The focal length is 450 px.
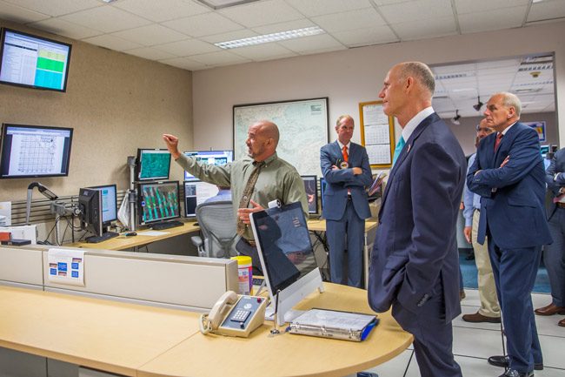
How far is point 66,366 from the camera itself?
2.09m

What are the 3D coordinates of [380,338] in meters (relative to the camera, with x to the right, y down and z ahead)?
(0.34, 0.53, 1.59)

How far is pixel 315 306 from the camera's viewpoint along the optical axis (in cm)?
195

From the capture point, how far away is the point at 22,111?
4.04m

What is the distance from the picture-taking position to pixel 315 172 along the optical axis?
559 centimetres

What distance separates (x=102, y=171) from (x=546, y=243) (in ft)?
13.7

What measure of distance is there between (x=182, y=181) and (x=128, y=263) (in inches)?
158

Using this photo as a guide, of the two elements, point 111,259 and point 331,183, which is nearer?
point 111,259

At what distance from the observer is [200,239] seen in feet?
15.3

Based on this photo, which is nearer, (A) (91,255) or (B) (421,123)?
(B) (421,123)

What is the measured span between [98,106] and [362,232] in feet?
9.96

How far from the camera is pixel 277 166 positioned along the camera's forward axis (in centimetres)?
292

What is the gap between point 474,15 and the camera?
13.7 feet

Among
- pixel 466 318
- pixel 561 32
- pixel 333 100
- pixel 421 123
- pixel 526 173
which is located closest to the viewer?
pixel 421 123

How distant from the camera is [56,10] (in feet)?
12.1

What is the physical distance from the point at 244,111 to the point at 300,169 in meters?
1.09

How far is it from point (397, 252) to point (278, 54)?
14.1 feet

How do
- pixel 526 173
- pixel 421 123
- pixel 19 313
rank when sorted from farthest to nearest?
pixel 526 173, pixel 19 313, pixel 421 123

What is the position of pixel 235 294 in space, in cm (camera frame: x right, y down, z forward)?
(-19, 42, 180)

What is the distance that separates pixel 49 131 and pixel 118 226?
47.1 inches

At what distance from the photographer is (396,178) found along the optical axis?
1.68 m

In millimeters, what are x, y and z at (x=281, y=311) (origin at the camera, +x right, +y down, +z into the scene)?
(-5, 468, 1726)

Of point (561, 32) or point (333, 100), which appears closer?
point (561, 32)
